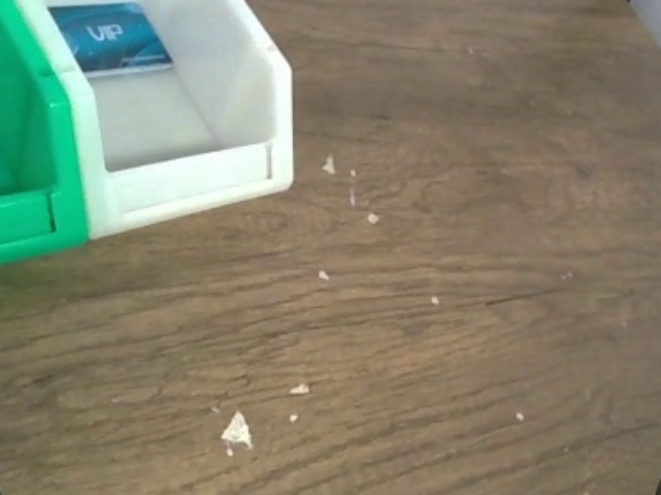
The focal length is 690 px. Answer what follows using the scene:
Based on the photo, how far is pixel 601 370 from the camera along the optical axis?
460 mm

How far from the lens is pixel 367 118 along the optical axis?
0.500 metres

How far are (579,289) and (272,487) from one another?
0.923ft

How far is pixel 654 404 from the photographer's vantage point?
464 mm

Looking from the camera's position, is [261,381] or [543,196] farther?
[543,196]

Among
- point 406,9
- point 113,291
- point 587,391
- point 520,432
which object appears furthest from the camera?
point 406,9

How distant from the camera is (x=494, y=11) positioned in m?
0.665

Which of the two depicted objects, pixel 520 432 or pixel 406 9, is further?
pixel 406 9

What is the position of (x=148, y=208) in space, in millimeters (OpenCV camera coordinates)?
(-89, -19, 338)

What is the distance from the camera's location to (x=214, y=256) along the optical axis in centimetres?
38.1

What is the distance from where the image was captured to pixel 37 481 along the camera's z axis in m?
0.283

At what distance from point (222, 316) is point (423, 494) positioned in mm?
140

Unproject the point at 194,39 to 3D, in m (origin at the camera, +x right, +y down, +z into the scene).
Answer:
(-0.080, -0.123, 0.413)

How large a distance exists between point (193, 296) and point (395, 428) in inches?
5.09

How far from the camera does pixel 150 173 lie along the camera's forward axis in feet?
1.089

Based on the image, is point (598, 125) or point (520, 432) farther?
point (598, 125)

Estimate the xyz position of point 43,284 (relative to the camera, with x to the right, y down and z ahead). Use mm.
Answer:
(-139, 18, 331)

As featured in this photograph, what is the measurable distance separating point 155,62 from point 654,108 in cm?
50.9

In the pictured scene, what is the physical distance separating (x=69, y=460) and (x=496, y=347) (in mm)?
259

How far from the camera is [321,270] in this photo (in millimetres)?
407

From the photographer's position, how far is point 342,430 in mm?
355

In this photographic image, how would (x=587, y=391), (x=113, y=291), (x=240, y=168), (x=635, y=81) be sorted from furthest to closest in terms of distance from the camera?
(x=635, y=81), (x=587, y=391), (x=240, y=168), (x=113, y=291)

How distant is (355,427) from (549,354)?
6.25 inches
